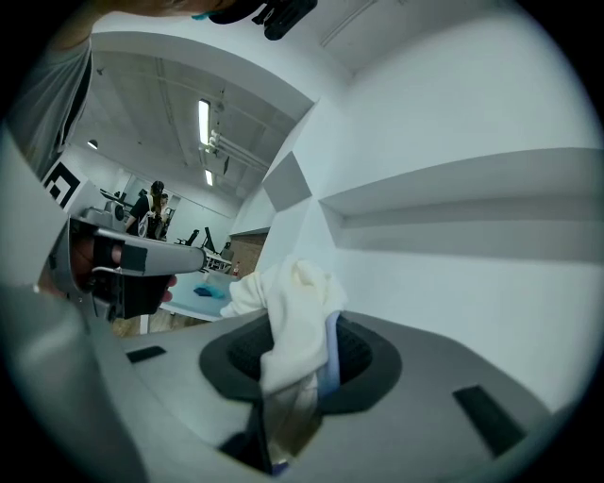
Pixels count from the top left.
(1) Distance from camera: which is greater, the spot at pixel x=180, y=185 or the cream cloth at x=295, y=321?
Options: the cream cloth at x=295, y=321 | the spot at pixel x=180, y=185
Solution: the spot at pixel x=180, y=185
(2) Relative to the spot at pixel x=371, y=195, how far back does the spot at pixel x=238, y=245 sit?
Options: 117.6 cm | 255.1 cm
Solution: 255.1 cm
(3) Say how much deeper the spot at pixel x=258, y=235 sits than the spot at pixel x=309, y=185.
Options: 17.9 cm | 34.7 cm | 67.3 cm | 130.6 cm
Solution: 130.6 cm
(4) What distance is the spot at pixel x=261, y=236 from the camera at?
Options: 167.2 cm | 96.6 cm
Solution: 167.2 cm
(5) What's the camera depth reading for the spot at pixel x=343, y=196?
Options: 107.8 cm | 47.0 cm | 71.2 cm | 163.4 cm
Solution: 47.0 cm
